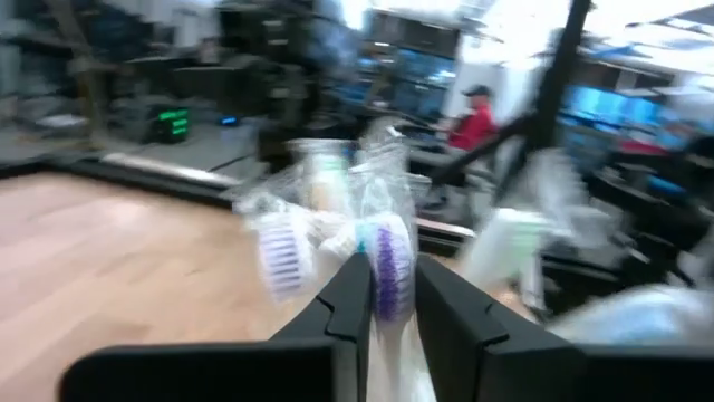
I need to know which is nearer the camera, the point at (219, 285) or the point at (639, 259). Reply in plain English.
Between the point at (639, 259) and the point at (219, 285), the nearer to the camera turns out to be the point at (219, 285).
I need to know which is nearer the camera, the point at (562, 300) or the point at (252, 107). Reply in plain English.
Between the point at (252, 107) and the point at (562, 300), the nearer to the camera turns out to be the point at (252, 107).
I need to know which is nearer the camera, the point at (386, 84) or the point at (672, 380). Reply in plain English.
Between the point at (672, 380) and the point at (386, 84), the nearer to the camera turns out to be the point at (672, 380).
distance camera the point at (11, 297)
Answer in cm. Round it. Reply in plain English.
The camera's distance to the point at (11, 297) comes out to 29 cm.
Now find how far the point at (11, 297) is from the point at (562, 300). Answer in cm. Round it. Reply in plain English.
The point at (562, 300) and the point at (11, 297) are 65 cm apart.
